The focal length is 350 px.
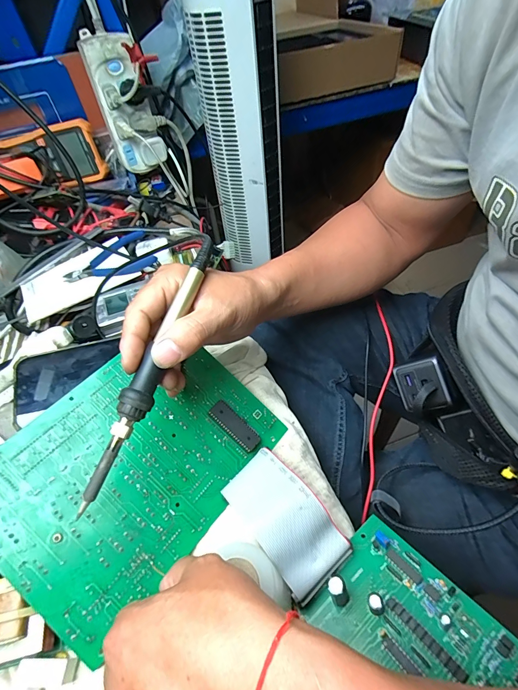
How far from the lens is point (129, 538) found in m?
0.26

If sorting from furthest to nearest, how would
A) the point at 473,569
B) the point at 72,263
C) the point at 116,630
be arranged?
the point at 72,263 → the point at 473,569 → the point at 116,630

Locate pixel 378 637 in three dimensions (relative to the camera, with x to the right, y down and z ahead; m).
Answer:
(0.076, 0.187, 0.222)

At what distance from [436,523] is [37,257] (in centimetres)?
60.0

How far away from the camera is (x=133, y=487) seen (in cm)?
27.4

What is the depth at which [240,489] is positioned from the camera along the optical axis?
268 mm

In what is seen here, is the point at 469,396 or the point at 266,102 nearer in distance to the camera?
the point at 469,396

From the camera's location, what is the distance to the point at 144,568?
0.26 m

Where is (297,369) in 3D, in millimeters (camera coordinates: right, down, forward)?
(46, 29, 415)

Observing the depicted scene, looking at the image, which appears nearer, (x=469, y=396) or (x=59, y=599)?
(x=59, y=599)

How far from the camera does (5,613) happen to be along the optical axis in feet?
0.74

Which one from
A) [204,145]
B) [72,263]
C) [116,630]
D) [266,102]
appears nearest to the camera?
[116,630]

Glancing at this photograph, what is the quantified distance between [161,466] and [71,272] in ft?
0.99

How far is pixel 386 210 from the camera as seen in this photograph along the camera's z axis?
14.31 inches

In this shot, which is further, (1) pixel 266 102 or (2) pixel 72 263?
(1) pixel 266 102

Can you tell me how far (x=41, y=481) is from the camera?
0.845ft

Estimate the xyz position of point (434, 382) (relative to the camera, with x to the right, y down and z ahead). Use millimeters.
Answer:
(172, 36, 338)

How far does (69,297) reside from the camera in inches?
16.67

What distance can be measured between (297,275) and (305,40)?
0.84 metres

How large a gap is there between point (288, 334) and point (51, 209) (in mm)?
389

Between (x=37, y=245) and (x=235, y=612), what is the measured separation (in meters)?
0.57

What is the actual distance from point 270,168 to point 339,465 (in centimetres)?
54.7

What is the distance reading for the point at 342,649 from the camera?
0.484 ft
